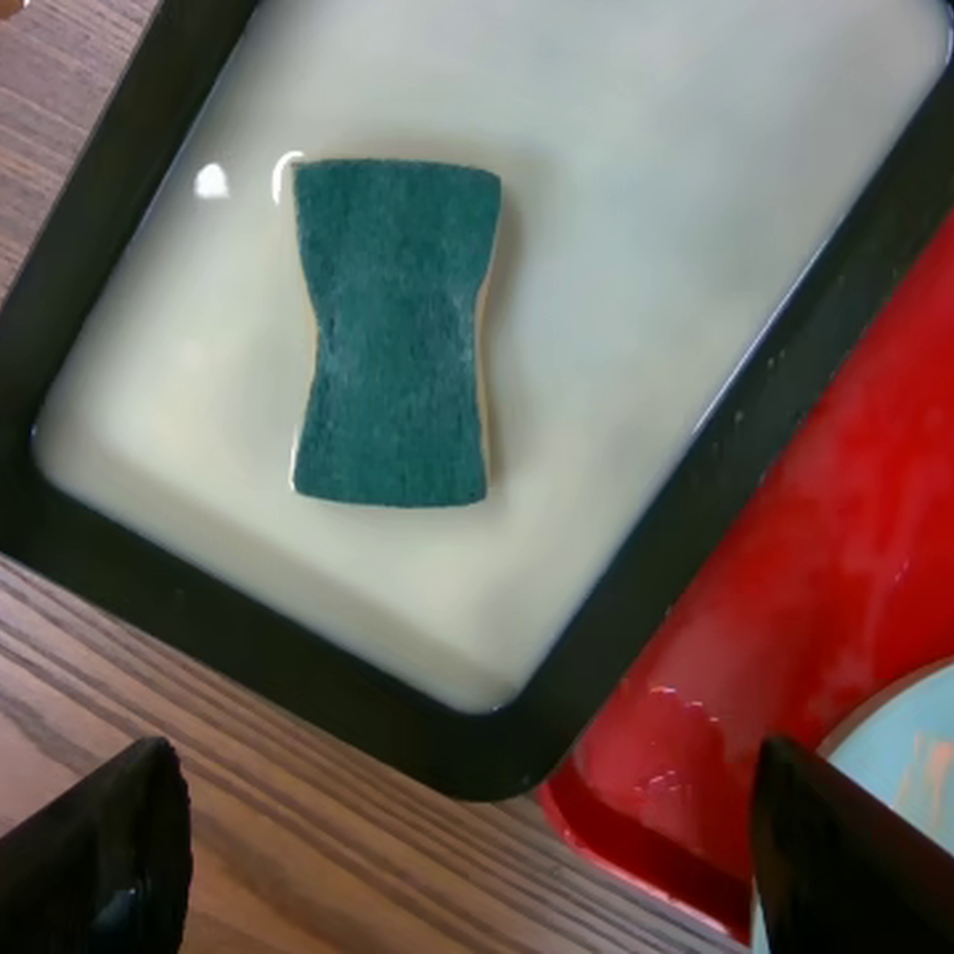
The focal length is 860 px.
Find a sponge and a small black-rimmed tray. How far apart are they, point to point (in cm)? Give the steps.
Sponge: pixel (396, 215), depth ≈ 21.8 cm
Small black-rimmed tray: pixel (738, 144), depth ≈ 24.4 cm
Gap across the image ≈ 9.9 cm
Depth gap = 24.4 - 21.8 = 2.6 cm
Distance = sqrt(gap across the image^2 + depth gap^2) = sqrt(9.9^2 + 2.6^2) = 10.2 cm
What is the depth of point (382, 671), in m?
0.27
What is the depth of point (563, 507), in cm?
26.5
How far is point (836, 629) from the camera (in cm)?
27.9
